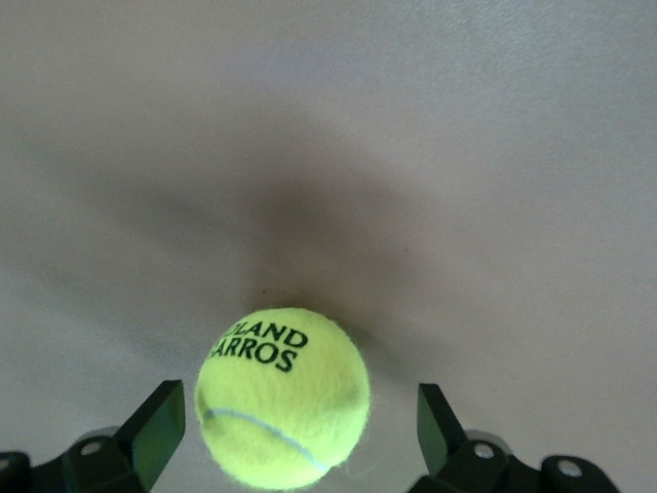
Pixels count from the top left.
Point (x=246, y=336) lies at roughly 0.141 m from the camera.
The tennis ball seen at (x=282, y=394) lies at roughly 0.128 m from the camera.
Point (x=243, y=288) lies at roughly 0.179 m from the camera.
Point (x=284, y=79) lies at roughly 0.147 m from the camera.
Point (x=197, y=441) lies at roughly 0.215 m from the camera.
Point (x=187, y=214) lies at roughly 0.169 m from the camera.
